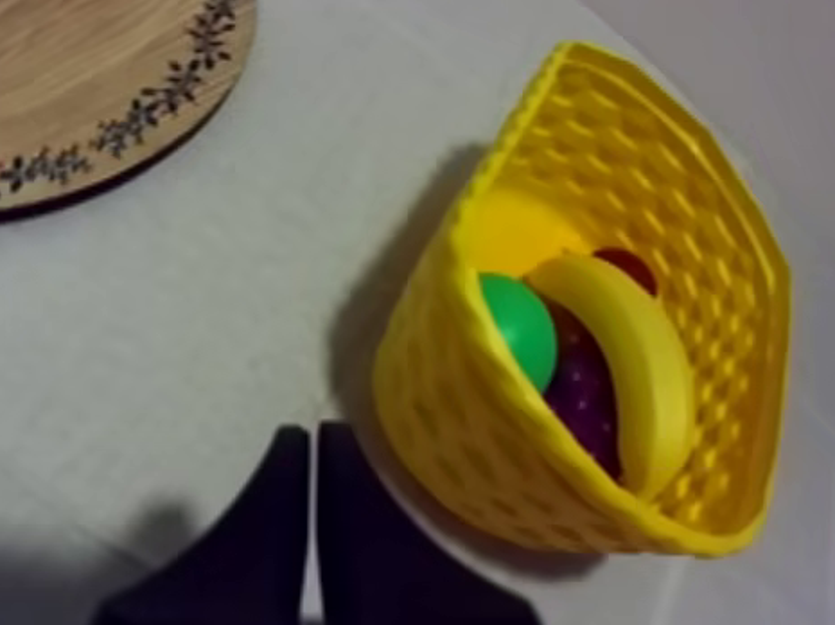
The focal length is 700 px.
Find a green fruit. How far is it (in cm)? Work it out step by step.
Location: (519, 315)
Opposite edges: (501, 275), (551, 375)
Size in the image = sqrt((551 - 501)^2 + (375 - 275)^2) = 112 px
Actual size: about 4.5 cm
Distance from the camera = focal length * actual size / size in the image = 700 * 4.5 / 112 = 28.1 cm
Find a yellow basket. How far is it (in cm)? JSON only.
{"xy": [604, 173], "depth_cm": 35.8}
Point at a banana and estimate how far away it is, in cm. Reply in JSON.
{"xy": [579, 281], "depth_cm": 29.6}
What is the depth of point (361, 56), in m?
0.383
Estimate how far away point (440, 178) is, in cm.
36.5
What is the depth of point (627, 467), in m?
0.269
